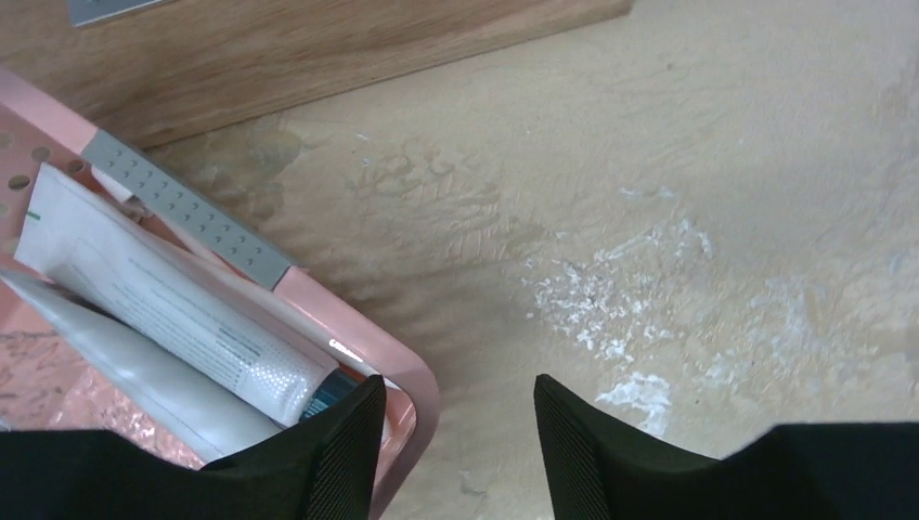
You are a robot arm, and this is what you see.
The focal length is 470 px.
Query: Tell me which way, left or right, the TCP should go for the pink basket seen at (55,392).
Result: left
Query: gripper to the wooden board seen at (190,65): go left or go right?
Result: left
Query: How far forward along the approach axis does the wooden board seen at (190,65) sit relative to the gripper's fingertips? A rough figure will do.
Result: 15 cm
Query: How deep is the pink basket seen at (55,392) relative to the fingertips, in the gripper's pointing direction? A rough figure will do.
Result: 4 cm
